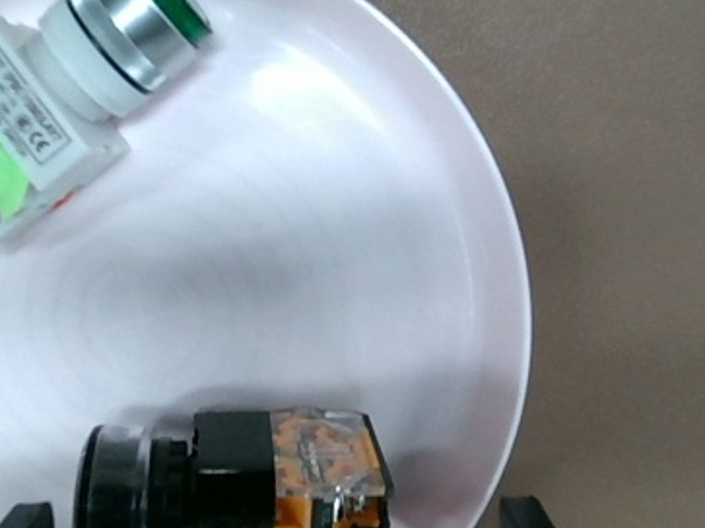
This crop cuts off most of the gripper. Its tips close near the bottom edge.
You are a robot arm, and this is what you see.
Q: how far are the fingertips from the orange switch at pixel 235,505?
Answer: 1.1 centimeters
